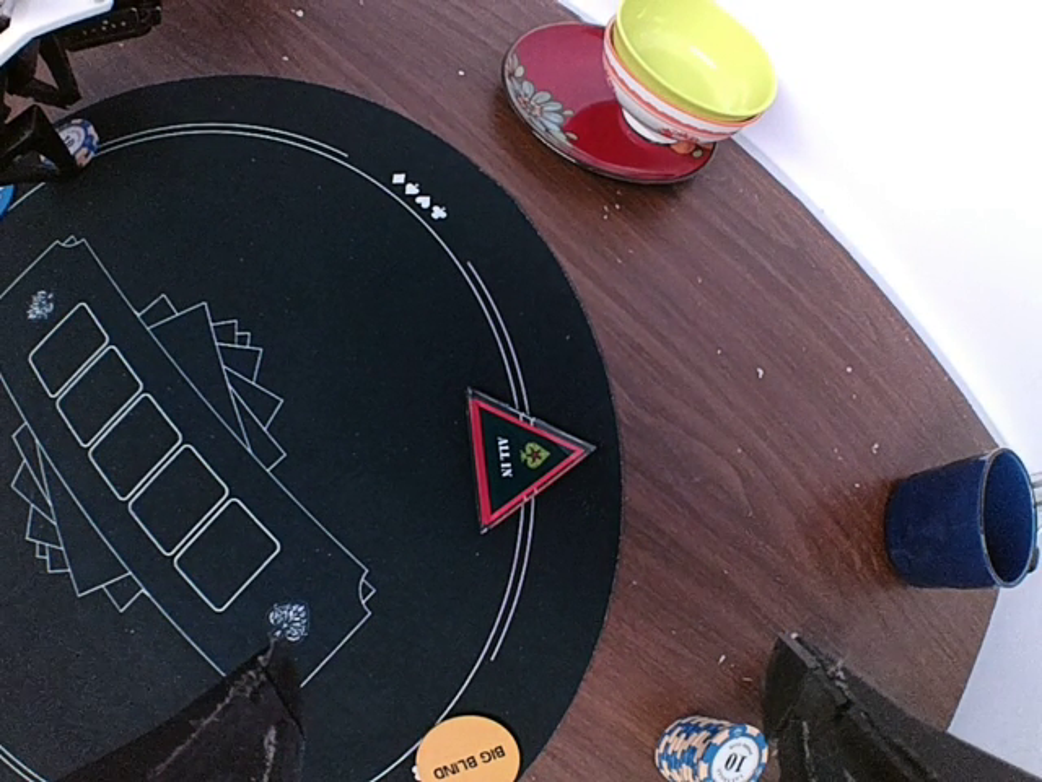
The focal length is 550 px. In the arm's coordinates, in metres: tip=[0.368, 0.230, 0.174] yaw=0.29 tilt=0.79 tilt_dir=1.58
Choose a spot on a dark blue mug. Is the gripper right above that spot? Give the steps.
Dark blue mug: at (961, 520)
Where the gripper would land: (447, 618)
Gap right in the picture ≈ 0.285 m
Gap up in the picture ≈ 0.025 m
Picture right, in the arm's axes = (cos(yaw), sin(yaw)) = (cos(0.29), sin(0.29)) = (0.958, 0.286)
Picture up, in the arm's axes = (-sin(yaw), cos(yaw)) = (-0.286, 0.958)
Move = gap right × picture right + gap up × picture up = 0.285 × (0.958, 0.286) + 0.025 × (-0.286, 0.958) = (0.266, 0.105) m
Target = tip + move = (0.368, 0.230) + (0.266, 0.105) = (0.634, 0.335) m
Length of the move = √(0.266² + 0.105²) = 0.286 m
Lined up (within 0.02 m)? 0.286 ≥ 0.02, so no
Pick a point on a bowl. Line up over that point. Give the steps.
Bowl: at (696, 57)
Where the gripper would land: (447, 618)
Gap right in the picture ≈ 0.146 m
Gap up in the picture ≈ 0.338 m
Picture right, in the arm's axes = (cos(yaw), sin(yaw)) = (cos(0.29), sin(0.29)) = (0.958, 0.286)
Picture up, in the arm's axes = (-sin(yaw), cos(yaw)) = (-0.286, 0.958)
Move = gap right × picture right + gap up × picture up = 0.146 × (0.958, 0.286) + 0.338 × (-0.286, 0.958) = (0.043, 0.366) m
Target = tip + move = (0.368, 0.230) + (0.043, 0.366) = (0.411, 0.596) m
Length of the move = √(0.043² + 0.366²) = 0.369 m
Lined up before the move (within 0.02 m)? 0.369 ≥ 0.02, so no
